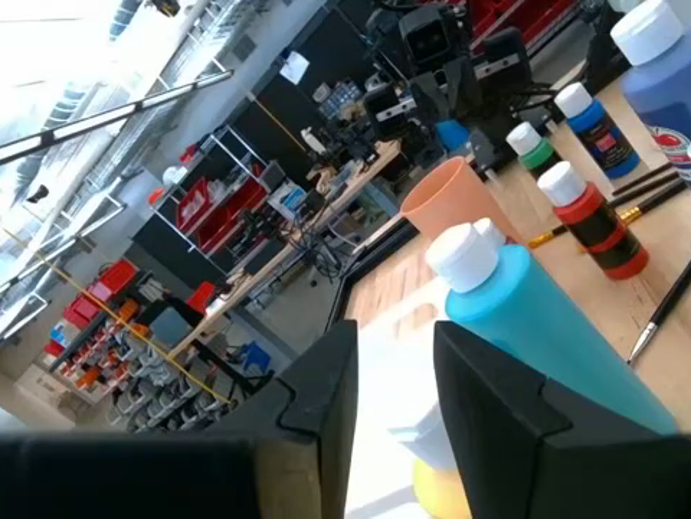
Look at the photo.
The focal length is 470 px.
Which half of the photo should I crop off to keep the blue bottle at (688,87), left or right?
Left.
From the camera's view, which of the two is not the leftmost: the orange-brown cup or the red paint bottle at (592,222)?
The red paint bottle.
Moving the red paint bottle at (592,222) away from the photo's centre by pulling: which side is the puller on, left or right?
Right.
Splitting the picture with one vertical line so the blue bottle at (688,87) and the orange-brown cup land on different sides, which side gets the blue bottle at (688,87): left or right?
Right.
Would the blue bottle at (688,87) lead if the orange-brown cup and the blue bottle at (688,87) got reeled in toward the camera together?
Yes.
